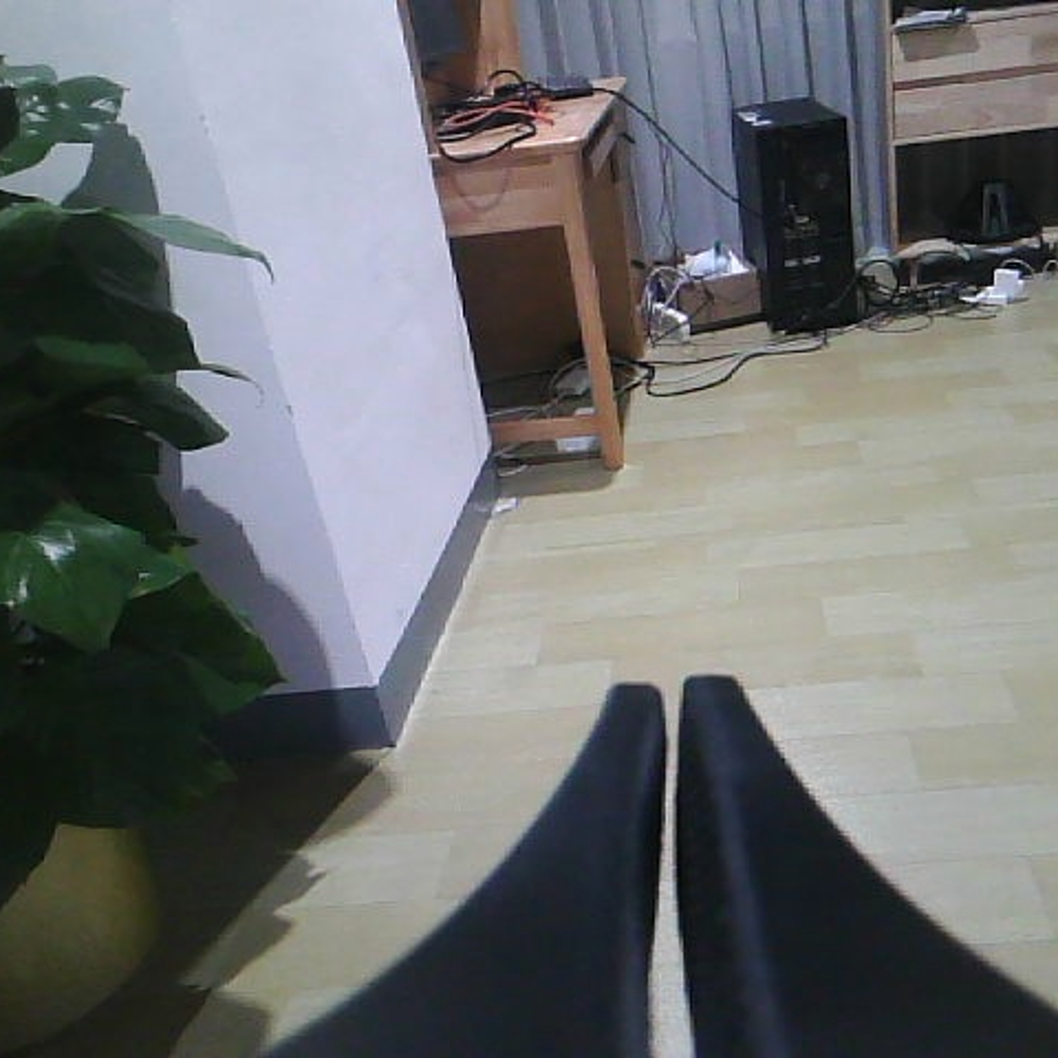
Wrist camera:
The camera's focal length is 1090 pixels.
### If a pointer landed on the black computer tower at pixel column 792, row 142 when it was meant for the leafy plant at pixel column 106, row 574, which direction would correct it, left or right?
left

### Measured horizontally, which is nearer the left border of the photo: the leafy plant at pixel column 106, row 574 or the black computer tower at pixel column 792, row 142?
the leafy plant

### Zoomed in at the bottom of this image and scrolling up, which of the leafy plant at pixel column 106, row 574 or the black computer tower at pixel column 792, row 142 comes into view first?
the leafy plant

